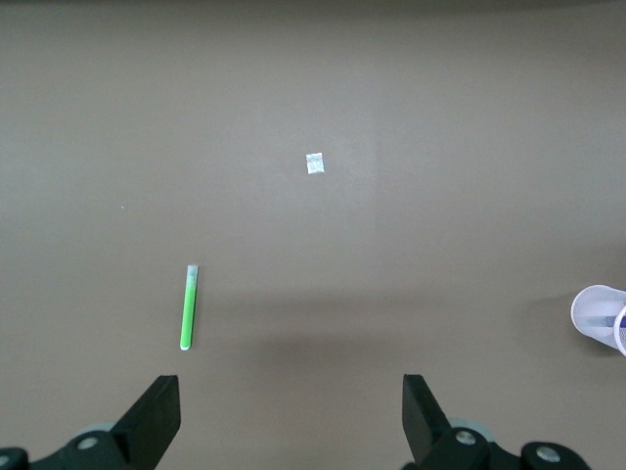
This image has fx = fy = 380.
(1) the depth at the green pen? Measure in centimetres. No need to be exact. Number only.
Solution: 58
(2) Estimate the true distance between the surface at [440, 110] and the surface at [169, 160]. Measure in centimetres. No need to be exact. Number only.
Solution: 42
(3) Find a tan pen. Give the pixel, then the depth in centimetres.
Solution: no tan pen visible
